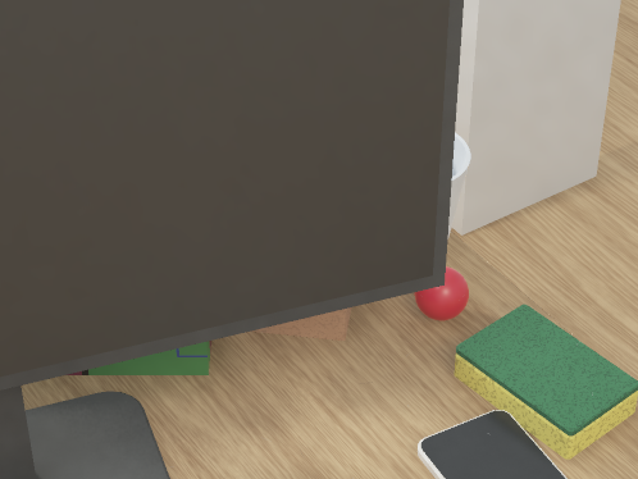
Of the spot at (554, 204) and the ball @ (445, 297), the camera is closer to the ball @ (445, 297).
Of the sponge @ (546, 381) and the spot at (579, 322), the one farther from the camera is the spot at (579, 322).
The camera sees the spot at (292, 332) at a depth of 1124 millimeters.
